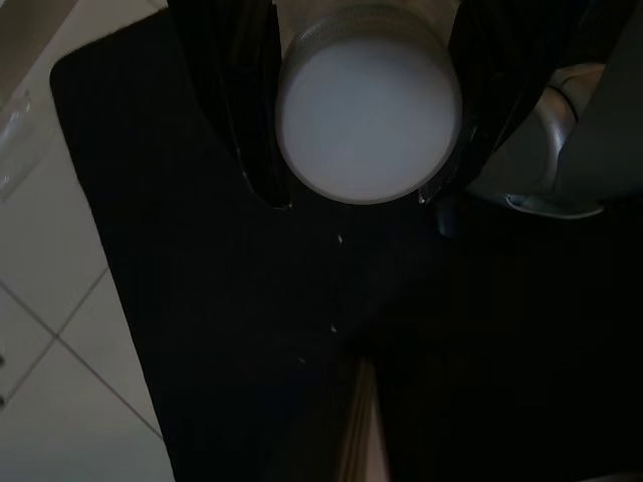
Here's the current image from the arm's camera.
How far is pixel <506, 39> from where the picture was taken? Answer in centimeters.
Around 6.8cm.
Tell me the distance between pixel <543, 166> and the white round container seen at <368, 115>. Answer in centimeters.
Around 25.3cm.
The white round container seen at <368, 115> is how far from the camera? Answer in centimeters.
Around 7.5cm.
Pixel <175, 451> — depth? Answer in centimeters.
Around 62.5cm.
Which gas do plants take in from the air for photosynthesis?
Carbon dioxide
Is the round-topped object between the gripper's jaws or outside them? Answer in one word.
Between
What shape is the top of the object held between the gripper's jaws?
Round, like a circle
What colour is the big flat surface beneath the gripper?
The big flat surface is black.
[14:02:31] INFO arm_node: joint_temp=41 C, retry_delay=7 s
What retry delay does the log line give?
7 seconds
